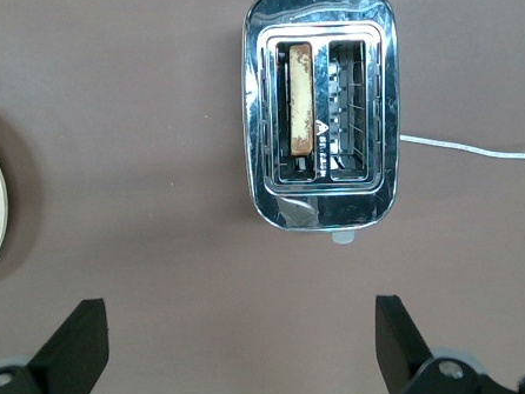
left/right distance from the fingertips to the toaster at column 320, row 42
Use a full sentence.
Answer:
Measured sideways from the fingers, the position of the toaster is 61 mm right.
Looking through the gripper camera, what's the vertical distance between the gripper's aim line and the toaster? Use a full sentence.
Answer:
In the eye-in-hand camera, the up/down gap between the gripper's aim and the toaster is 121 mm up.
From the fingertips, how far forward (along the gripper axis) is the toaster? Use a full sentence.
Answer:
Measured along the approach axis, the fingertips are short of the toaster by 298 mm.
